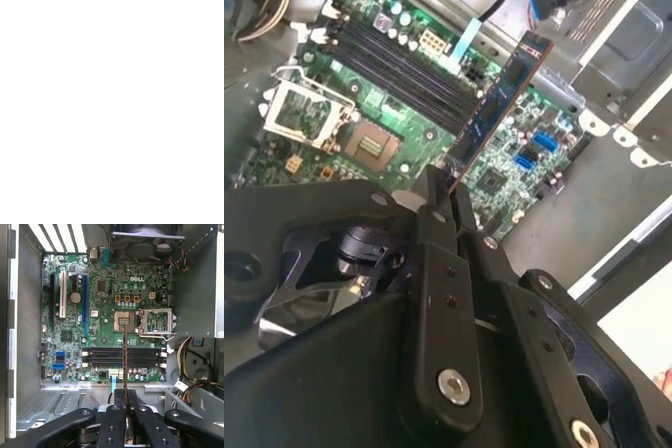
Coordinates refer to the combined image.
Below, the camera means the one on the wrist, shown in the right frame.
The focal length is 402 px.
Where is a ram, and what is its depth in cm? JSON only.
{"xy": [498, 103], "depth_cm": 14.4}
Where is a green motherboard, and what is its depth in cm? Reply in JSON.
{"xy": [359, 103], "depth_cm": 34.3}
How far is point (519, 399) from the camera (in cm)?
7.1
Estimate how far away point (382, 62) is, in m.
0.319
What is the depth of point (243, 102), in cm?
28.6
